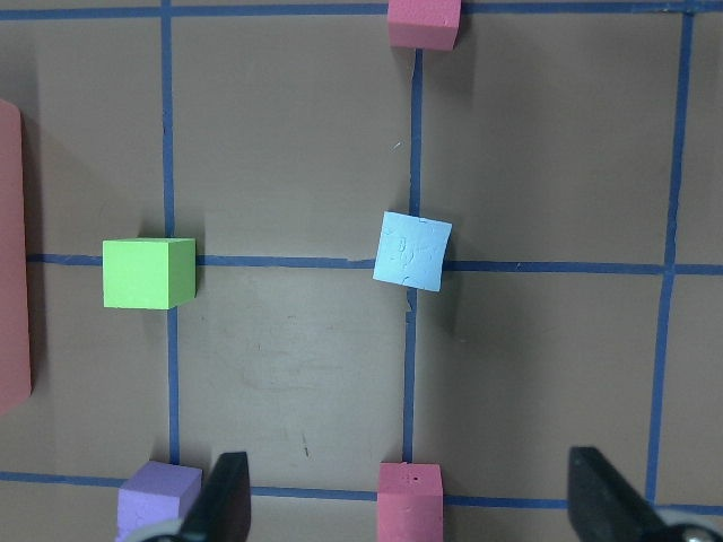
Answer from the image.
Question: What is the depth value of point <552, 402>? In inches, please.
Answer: 20.1 in

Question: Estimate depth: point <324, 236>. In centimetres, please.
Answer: 50.9 cm

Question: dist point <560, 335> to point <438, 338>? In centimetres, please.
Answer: 11.6 cm

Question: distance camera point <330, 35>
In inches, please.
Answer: 19.3 in

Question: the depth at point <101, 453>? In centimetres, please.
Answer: 54.7 cm

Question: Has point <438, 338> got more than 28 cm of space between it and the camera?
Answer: yes

